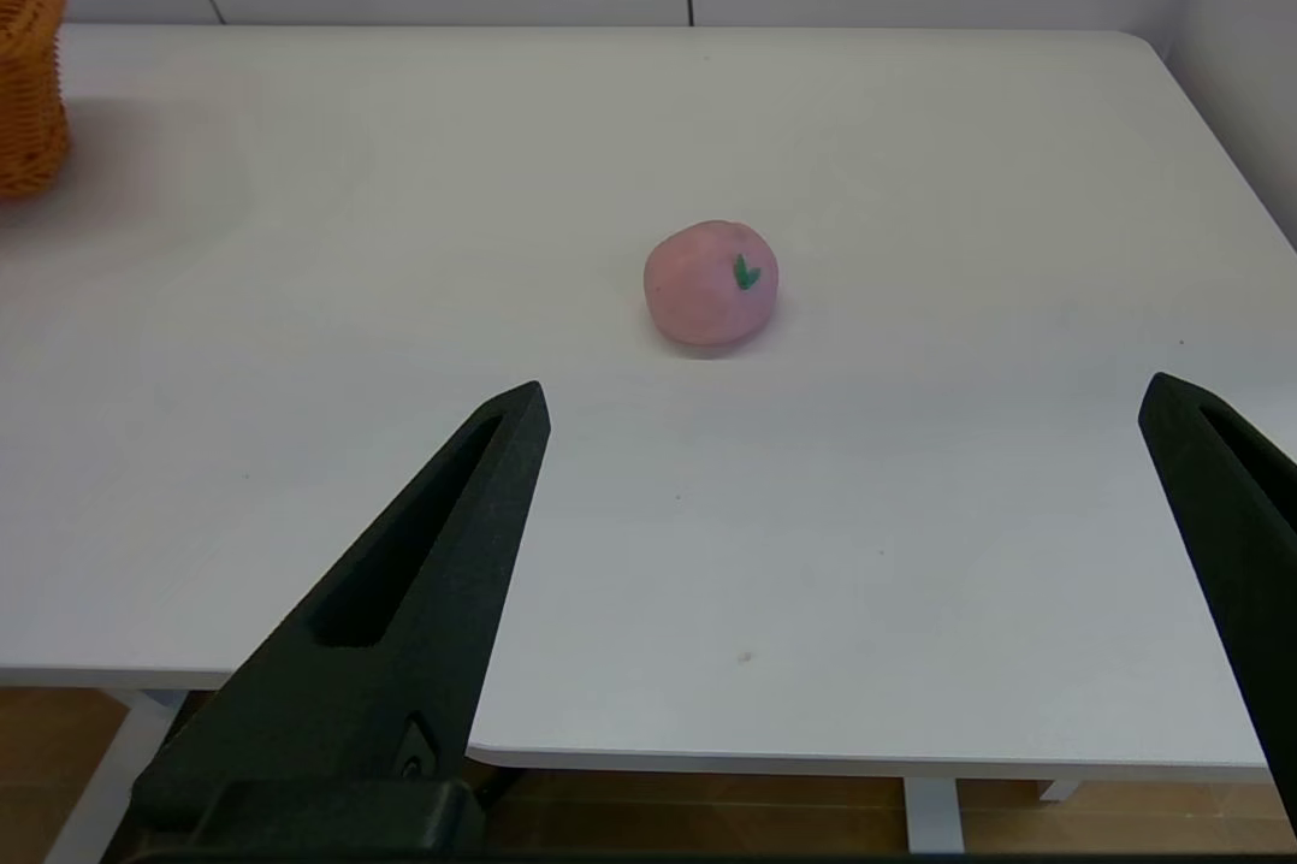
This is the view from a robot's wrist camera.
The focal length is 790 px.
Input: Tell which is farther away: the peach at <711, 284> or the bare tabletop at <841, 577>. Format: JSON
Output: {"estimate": "peach"}
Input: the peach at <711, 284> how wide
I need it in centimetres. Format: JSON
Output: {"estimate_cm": 6.3}
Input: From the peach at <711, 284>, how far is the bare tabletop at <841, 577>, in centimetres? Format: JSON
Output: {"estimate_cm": 13.8}
